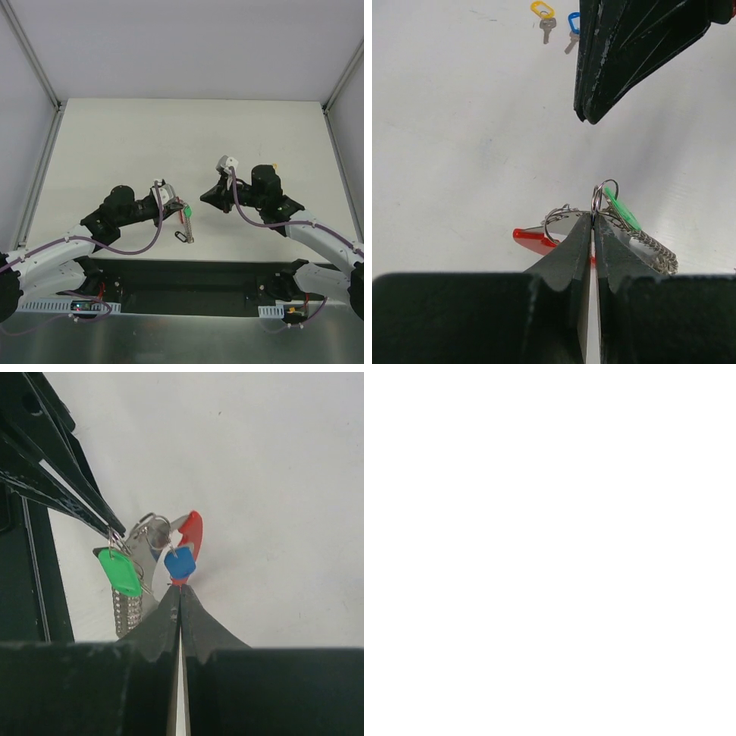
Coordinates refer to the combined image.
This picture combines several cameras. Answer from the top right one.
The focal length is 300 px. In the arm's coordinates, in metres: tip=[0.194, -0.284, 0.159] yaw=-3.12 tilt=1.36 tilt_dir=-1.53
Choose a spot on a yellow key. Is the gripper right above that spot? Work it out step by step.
Yellow key: pixel (542, 14)
Going straight down, the gripper lands at: (606, 275)
Error right in the image ≈ -0.089 m
Error up in the image ≈ 0.384 m
Image right, in the arm's axes = (cos(yaw), sin(yaw)) = (cos(-3.12), sin(-3.12)) = (-1.000, -0.022)
Image up, in the arm's axes = (-sin(yaw), cos(yaw)) = (0.022, -1.000)
Move = error right × image right + error up × image up = -0.089 × (-1.000, -0.022) + 0.384 × (0.022, -1.000) = (0.097, -0.382) m
Goal = tip + move = (0.194, -0.284) + (0.097, -0.382) = (0.291, -0.666) m
Length of the move = √(0.097² + (-0.382)²) = 0.394 m
Lined up (within 0.02 m)? 0.394 ≥ 0.02, so no
